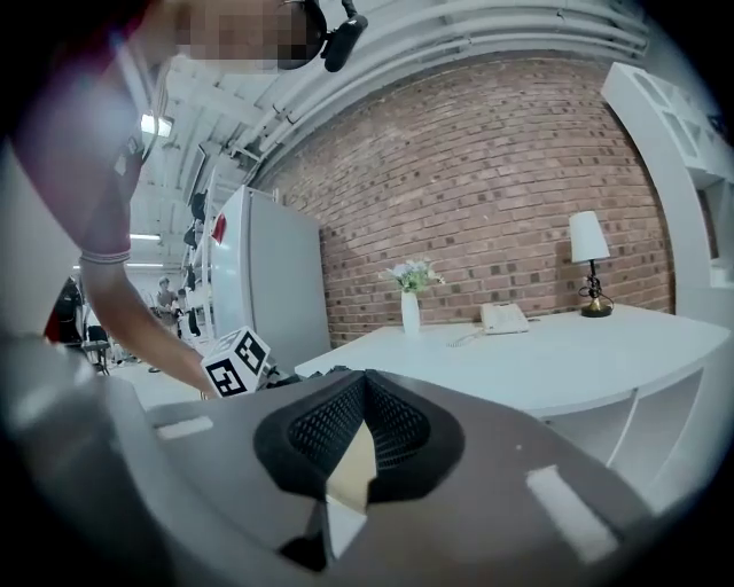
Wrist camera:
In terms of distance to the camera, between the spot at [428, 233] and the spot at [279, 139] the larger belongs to the spot at [279, 139].
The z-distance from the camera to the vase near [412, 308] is 73.0 cm.
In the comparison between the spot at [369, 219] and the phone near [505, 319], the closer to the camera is the phone near [505, 319].
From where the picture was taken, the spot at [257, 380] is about 20.2 cm away.
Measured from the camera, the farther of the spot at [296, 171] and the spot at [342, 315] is the spot at [296, 171].
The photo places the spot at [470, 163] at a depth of 71.0 cm.
